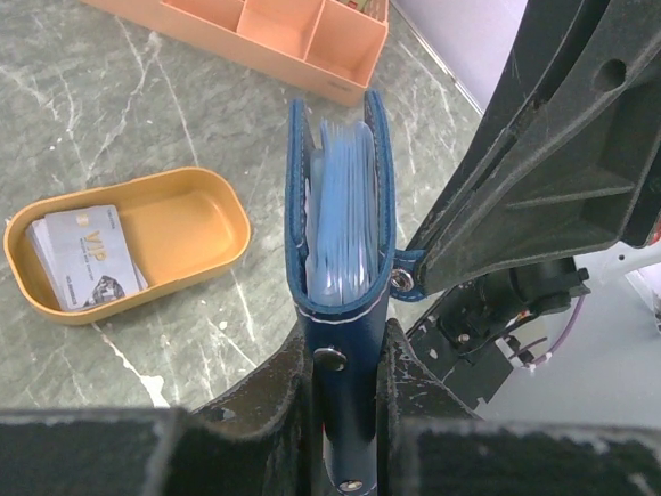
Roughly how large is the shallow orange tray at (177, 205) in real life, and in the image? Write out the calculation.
True size: about 19.3 cm
Edge pixels: (16, 278), (239, 203)
Size in the image = sqrt((239 - 16)^2 + (278 - 203)^2) = 235 px
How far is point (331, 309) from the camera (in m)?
0.086
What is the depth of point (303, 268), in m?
0.094
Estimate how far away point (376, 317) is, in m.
0.093
